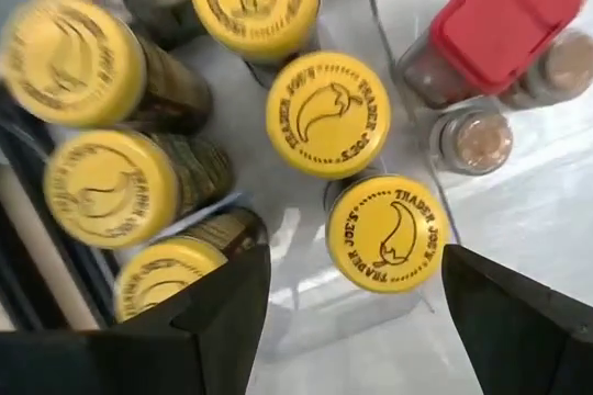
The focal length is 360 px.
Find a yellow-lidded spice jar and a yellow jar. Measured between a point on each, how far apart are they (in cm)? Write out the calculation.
Yellow-lidded spice jar: at (129, 179), depth ≈ 13.9 cm
Yellow jar: at (189, 254), depth ≈ 14.8 cm
Difference in the image plane ≈ 3.7 cm
Depth difference = 14.8 − 13.9 = 0.9 cm
Total distance = √(difference in the image plane² + depth difference²) = √(3.7² + 0.9²) = 3.8 cm
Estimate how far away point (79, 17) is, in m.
0.130
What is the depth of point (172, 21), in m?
0.223
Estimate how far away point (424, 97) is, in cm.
23.7
